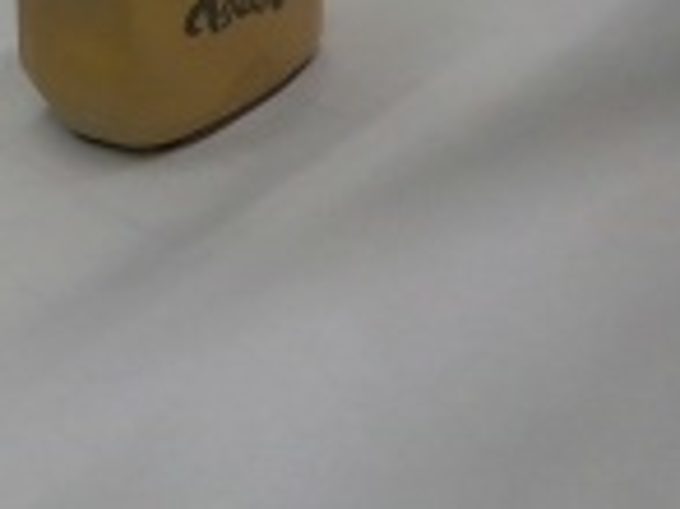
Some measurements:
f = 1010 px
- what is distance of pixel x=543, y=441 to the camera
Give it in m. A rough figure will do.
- It's 0.18 metres away.
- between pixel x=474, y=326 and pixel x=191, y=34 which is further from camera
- Pixel x=191, y=34.
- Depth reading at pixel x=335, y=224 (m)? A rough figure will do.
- Close to 0.23 metres.
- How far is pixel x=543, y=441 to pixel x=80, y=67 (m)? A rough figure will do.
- Close to 0.14 metres.
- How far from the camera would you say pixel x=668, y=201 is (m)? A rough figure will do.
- 0.22 metres.
